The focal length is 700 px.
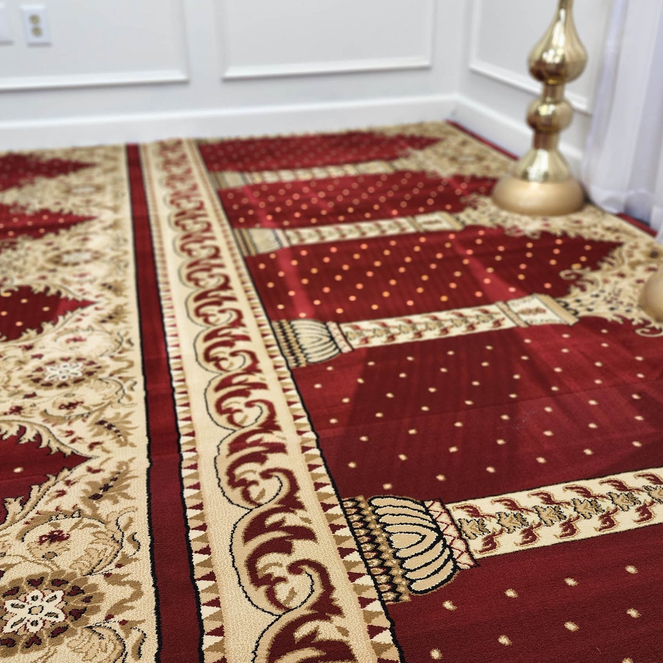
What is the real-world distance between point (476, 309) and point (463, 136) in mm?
1525

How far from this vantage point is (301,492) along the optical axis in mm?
1015

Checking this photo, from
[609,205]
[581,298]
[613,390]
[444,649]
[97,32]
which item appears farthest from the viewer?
[97,32]

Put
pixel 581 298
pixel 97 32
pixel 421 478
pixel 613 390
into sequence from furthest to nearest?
pixel 97 32
pixel 581 298
pixel 613 390
pixel 421 478

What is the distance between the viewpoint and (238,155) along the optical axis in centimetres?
267

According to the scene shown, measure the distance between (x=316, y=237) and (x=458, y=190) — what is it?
0.60 meters

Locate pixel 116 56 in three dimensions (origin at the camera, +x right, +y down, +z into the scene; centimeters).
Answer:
(-84, -108, 271)

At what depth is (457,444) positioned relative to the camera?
3.66 ft

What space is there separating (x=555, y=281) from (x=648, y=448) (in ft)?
2.10

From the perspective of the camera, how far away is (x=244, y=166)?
254cm

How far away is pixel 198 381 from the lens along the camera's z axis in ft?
4.21

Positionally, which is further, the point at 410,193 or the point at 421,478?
the point at 410,193

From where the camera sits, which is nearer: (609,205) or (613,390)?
(613,390)

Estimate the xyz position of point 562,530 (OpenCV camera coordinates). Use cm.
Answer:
(32, 27, 95)

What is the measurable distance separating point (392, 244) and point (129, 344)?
79cm

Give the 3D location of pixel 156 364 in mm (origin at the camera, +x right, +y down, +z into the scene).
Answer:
(-339, 64, 1340)

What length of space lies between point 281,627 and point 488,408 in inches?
21.9

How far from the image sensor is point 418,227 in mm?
1988

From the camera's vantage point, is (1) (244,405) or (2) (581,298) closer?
(1) (244,405)

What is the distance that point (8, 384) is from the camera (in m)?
1.28

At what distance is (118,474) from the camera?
1048 mm

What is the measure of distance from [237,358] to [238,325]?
14cm

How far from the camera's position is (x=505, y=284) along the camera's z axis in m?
1.65
